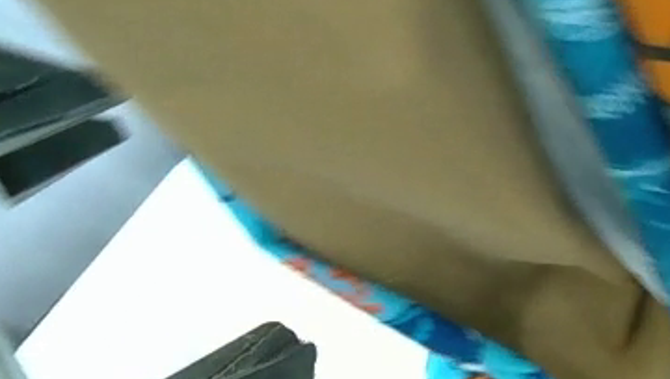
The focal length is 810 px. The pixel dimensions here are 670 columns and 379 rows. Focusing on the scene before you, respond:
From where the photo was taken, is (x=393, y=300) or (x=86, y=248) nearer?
(x=393, y=300)

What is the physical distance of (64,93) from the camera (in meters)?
0.452

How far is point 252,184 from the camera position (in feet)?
0.875

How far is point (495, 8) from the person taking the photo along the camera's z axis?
0.779ft

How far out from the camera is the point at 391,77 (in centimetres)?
22.9

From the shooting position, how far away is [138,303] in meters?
0.701

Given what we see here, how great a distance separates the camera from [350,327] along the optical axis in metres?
0.541

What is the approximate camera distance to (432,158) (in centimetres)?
25.2

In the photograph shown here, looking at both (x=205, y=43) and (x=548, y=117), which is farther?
(x=548, y=117)

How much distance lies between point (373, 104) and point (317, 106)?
0.62 inches

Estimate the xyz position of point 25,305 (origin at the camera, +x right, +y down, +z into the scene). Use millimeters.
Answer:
(-282, 111, 817)

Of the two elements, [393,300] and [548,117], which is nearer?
[548,117]

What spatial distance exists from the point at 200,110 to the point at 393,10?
0.062 m

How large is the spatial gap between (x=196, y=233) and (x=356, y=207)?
0.453 meters

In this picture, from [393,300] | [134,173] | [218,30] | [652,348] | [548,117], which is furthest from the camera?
[134,173]

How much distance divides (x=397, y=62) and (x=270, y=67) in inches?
1.34

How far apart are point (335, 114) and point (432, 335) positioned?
122 mm

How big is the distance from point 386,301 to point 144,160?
561 mm

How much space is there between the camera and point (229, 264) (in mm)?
659

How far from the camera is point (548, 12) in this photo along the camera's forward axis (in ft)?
0.645

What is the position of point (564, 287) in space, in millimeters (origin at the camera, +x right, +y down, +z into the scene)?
(105, 45, 355)

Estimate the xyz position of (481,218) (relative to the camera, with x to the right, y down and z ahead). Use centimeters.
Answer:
(5.1, 1.0, 27.6)

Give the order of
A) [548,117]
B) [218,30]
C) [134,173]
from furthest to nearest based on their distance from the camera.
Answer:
[134,173] → [548,117] → [218,30]
